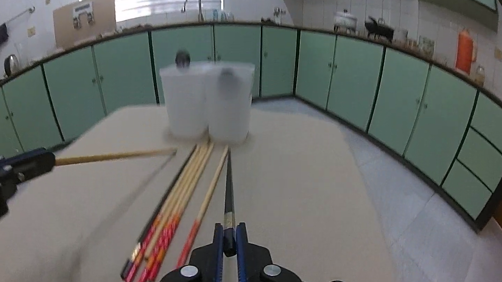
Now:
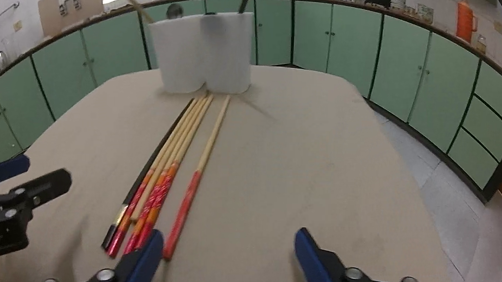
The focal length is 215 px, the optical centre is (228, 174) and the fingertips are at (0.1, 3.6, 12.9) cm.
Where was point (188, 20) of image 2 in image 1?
[194, 75]
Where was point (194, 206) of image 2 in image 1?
[193, 251]
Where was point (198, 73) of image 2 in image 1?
[201, 120]
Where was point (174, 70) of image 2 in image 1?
[180, 116]
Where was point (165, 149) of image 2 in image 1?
[172, 195]
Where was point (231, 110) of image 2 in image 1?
[229, 160]
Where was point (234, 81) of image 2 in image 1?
[233, 132]
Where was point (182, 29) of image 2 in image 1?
[188, 82]
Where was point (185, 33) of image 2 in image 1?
[191, 85]
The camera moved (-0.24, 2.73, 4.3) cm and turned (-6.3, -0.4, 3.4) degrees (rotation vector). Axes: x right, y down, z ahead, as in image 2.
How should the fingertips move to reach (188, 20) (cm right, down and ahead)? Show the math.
In image 1: (194, 75)
Lens distortion: too large to triangulate
Depth by eye ≈ 22.4 cm
Right of the camera ≈ -5.3 cm
Down from the camera ≈ -20.2 cm
Offset = (right, down, depth) − fingertips = (-5.3, -20.2, 22.4) − (0.1, 3.6, 12.9) = (-5.4, -23.8, 9.5) cm
Is that point where the fingertips would close? no
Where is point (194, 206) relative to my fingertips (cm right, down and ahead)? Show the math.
In image 1: (193, 251)
Lens distortion: too large to triangulate
Depth by eye ≈ 15.5 cm
Right of the camera = (x − centre x) × depth / focal length = (194 − 228) × 15.5 / 215 = -2.5 cm
Down from the camera = (y − centre y) × depth / focal length = (206 − 174) × 15.5 / 215 = 2.3 cm
Offset = (right, down, depth) − fingertips = (-2.5, 2.3, 15.5) − (0.1, 3.6, 12.9) = (-2.6, -1.3, 2.6) cm
Is that point where the fingertips would close? no
